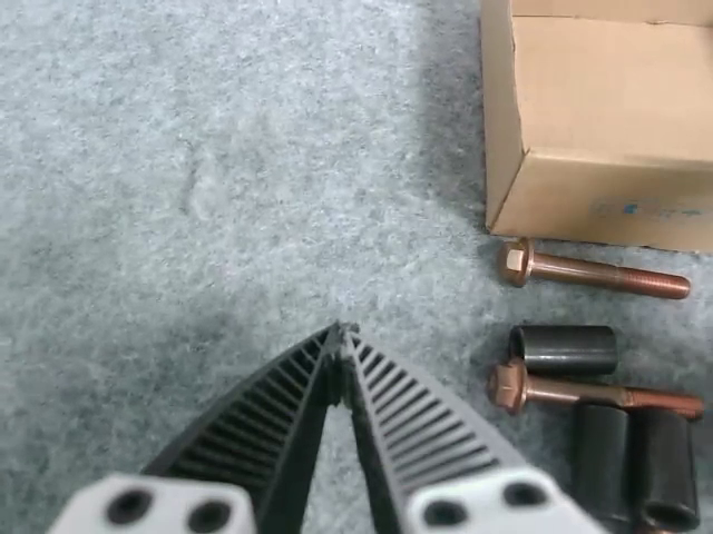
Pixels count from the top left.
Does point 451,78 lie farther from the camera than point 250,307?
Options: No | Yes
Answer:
Yes
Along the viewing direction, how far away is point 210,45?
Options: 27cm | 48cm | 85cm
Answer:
27cm
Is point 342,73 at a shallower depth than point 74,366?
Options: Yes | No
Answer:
No
